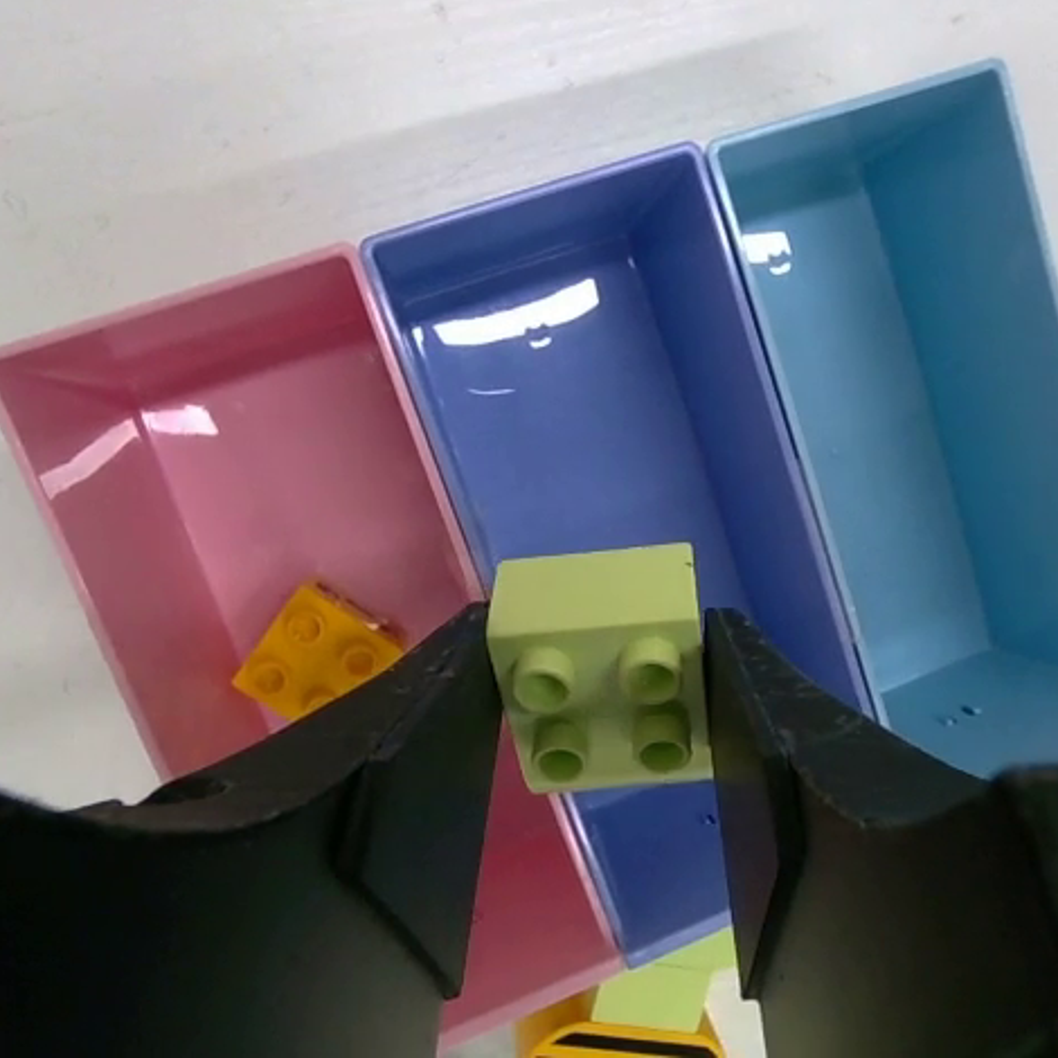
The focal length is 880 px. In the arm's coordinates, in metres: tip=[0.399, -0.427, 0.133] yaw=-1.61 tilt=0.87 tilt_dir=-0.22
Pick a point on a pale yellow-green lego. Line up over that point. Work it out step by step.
Pale yellow-green lego: pixel (595, 631)
Going straight down, the gripper lands at: (600, 626)
Gap right in the picture ≈ -0.003 m
Gap up in the picture ≈ 0.002 m
Picture right, in the arm's axes = (cos(yaw), sin(yaw)) = (cos(-1.61), sin(-1.61)) = (-0.039, -0.999)
Picture up, in the arm's axes = (-sin(yaw), cos(yaw)) = (0.999, -0.039)
Move = gap right * picture right + gap up * picture up = -0.003 * (-0.039, -0.999) + 0.002 * (0.999, -0.039) = (0.002, 0.003) m
Target = tip + move = (0.399, -0.427) + (0.002, 0.003) = (0.401, -0.424) m
Length of the move = sqrt(0.002^2 + 0.003^2) = 0.004 m
Lined up already (within 0.02 m)? 0.004 < 0.02, so yes
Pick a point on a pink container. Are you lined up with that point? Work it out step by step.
Pink container: pixel (219, 449)
Going straight down, the gripper lands at: (600, 626)
Gap right in the picture ≈ -0.085 m
Gap up in the picture ≈ 0.036 m
Picture right, in the arm's axes = (cos(yaw), sin(yaw)) = (cos(-1.61), sin(-1.61)) = (-0.039, -0.999)
Picture up, in the arm's axes = (-sin(yaw), cos(yaw)) = (0.999, -0.039)
Move = gap right * picture right + gap up * picture up = -0.085 * (-0.039, -0.999) + 0.036 * (0.999, -0.039) = (0.039, 0.084) m
Target = tip + move = (0.399, -0.427) + (0.039, 0.084) = (0.438, -0.343) m
Length of the move = sqrt(0.039^2 + 0.084^2) = 0.093 m
Lined up (within 0.02 m)? 0.093 >= 0.02, so no
